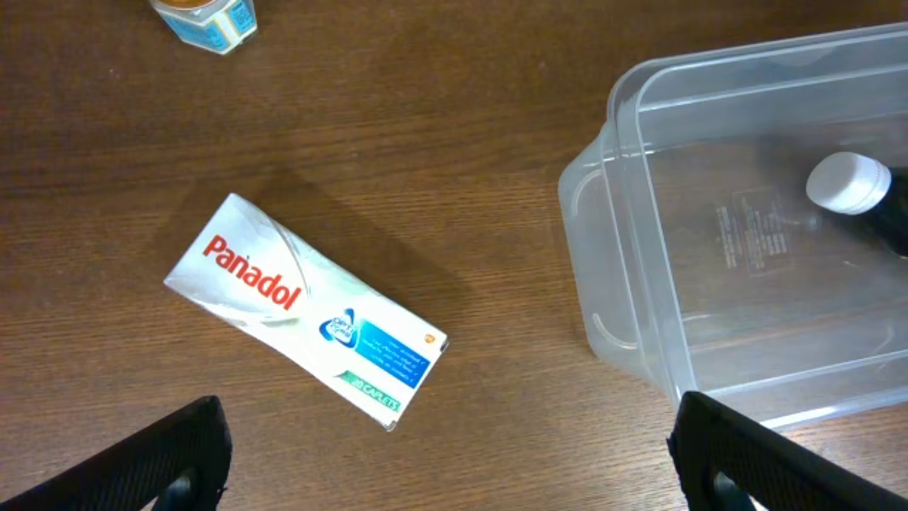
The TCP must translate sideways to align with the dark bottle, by twenty-one centimetres to the right.
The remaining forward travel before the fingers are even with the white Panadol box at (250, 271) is eleven centimetres.
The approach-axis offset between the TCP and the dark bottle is sixteen centimetres.
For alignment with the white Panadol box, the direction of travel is left.
